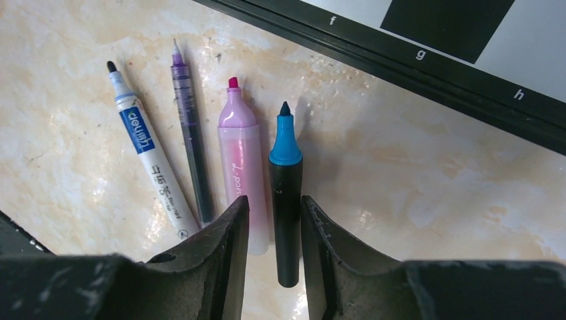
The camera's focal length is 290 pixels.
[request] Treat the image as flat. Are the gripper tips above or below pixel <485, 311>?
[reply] above
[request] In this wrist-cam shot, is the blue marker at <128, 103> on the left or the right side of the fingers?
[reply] left
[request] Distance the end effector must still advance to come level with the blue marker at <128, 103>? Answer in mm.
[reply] 60 millimetres
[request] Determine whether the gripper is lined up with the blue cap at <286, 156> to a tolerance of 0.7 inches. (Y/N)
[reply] N
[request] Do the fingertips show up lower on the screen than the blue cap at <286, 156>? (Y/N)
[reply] Y
